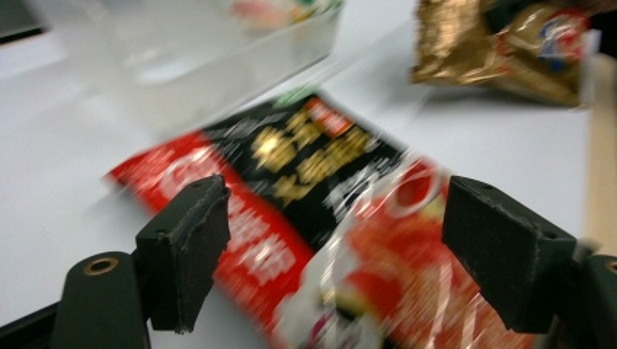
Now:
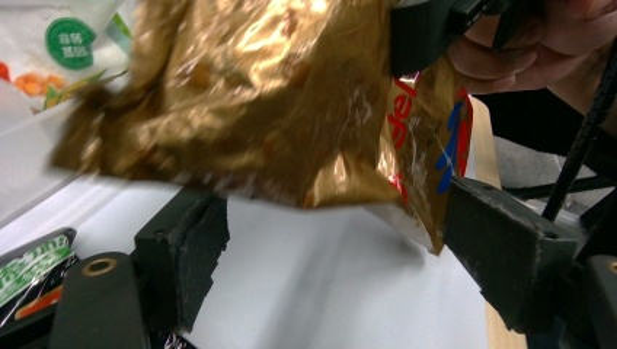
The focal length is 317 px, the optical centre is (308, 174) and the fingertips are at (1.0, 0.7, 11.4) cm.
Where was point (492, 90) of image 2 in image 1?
[597, 11]
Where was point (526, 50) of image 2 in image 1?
out of view
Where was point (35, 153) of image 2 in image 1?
[277, 56]
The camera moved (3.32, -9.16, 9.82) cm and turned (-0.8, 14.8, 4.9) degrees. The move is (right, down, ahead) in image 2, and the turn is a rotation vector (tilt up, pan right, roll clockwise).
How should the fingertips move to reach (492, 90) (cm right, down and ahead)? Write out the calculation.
Match in image 1: (597, 11)
Lens distortion: small
With the camera's turn undone = (597, 11) rotated by (0.8, -14.8, -4.9) degrees = (463, 15)
Shift in y = 15 − 90 = -75 px
Pixels from centre = 15 − 174 = -159 px
Depth = (focal length × move down − pixels from centre × move ahead) / shift = (317 × (-9.16) − (-159) × 9.82) / (-75) = (-2903.72 − (-1561.38)) / (-75) = -1342.34 / (-75) = 17.9 cm
Right of the camera = (x − centre x) × depth / focal length = (492 − 308) × 17.9 / 317 = 10.4 cm
Down from the camera = (y − centre y) × depth / focal length = (90 − 174) × 17.9 / 317 = -4.7 cm
Offset = (right, down, depth) − fingertips = (10.4, -4.7, 17.9) − (1.0, 0.7, 11.4) = (9.4, -5.4, 6.5) cm
Between the fingers? no
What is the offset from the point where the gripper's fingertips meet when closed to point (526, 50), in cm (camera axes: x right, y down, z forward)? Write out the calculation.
Match in image 1: out of view, so can't triangulate
Depth ≈ 15.8 cm
Right of the camera ≈ 11.0 cm
Down from the camera ≈ -6.3 cm
Offset = (right, down, depth) − fingertips = (11.0, -6.3, 15.8) − (1.0, 0.7, 11.4) = (10.0, -7.0, 4.4) cm
Between the fingers? no
